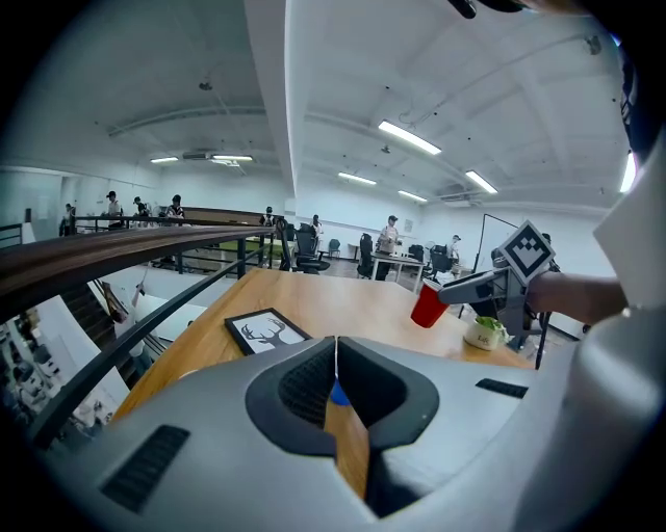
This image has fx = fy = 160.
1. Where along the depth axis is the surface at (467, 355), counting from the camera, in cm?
34.8
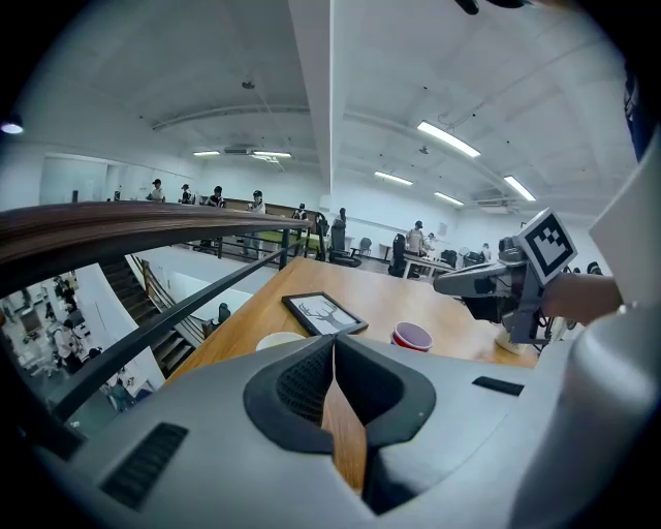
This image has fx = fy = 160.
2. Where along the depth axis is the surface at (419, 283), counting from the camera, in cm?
101.7
